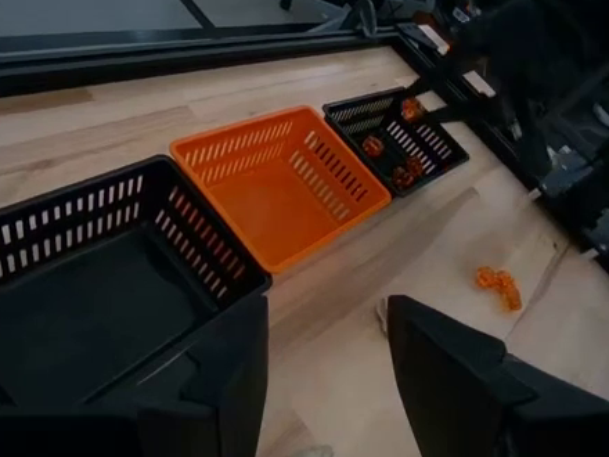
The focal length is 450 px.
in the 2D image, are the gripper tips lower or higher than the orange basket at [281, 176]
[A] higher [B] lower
[B]
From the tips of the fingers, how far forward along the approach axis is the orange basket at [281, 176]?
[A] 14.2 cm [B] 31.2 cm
[B]
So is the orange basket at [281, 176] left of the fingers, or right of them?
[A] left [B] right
[A]
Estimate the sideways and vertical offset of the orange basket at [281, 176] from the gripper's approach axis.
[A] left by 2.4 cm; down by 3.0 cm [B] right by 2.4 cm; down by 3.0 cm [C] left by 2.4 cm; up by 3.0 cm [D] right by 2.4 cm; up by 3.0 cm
[A]
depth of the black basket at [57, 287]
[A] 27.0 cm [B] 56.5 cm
[A]
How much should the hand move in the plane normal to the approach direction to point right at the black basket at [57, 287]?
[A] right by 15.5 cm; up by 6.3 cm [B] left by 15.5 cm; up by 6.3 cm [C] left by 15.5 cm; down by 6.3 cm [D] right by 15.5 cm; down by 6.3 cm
[C]
